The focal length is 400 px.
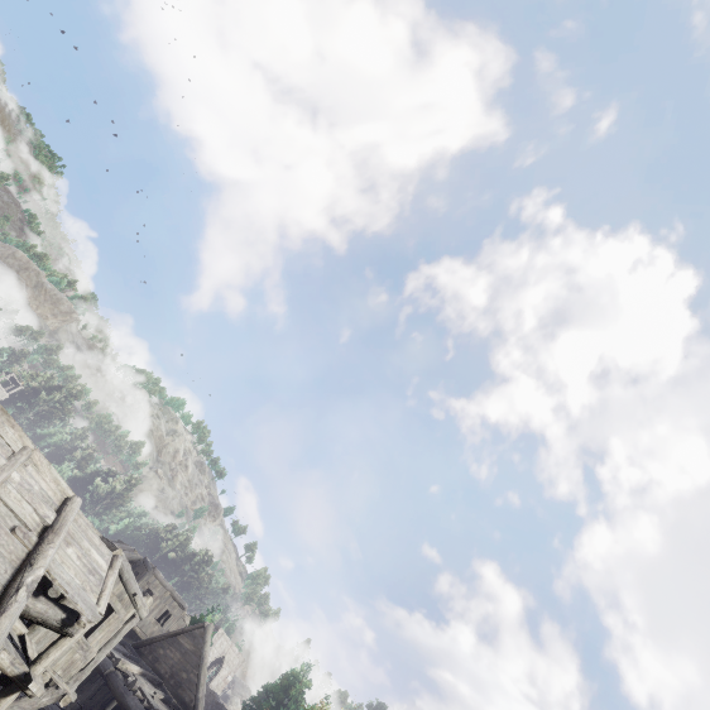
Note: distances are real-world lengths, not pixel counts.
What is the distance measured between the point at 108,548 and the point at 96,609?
244 centimetres

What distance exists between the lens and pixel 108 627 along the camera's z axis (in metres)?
13.5

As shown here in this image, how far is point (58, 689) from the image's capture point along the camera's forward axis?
1245 centimetres

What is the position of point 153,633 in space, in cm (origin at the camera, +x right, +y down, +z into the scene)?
(-1469, 2043, 2976)

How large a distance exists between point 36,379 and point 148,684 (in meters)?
81.0

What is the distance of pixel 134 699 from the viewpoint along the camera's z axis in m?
17.1

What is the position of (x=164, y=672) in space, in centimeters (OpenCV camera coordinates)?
(-963, 1620, 2065)

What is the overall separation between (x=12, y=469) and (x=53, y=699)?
7.31m

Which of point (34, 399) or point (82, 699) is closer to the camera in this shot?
point (82, 699)

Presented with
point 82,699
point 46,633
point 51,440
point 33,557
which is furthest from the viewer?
point 51,440

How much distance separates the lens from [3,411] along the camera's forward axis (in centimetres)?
1228

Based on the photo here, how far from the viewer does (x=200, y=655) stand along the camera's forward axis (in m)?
20.6

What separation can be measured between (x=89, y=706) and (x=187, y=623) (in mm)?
14398

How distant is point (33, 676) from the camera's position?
1019 centimetres

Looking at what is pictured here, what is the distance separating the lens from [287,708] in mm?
40212

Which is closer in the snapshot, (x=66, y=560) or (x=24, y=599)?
(x=24, y=599)

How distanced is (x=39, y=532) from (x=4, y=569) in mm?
1872

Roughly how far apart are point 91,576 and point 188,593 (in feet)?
263

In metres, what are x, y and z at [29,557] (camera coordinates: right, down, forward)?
(-7.95, 4.99, 10.07)

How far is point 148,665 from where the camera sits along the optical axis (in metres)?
21.6

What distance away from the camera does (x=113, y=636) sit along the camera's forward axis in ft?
44.5

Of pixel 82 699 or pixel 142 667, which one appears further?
pixel 142 667

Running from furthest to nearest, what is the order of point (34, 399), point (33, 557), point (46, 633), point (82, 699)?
point (34, 399) → point (82, 699) → point (46, 633) → point (33, 557)
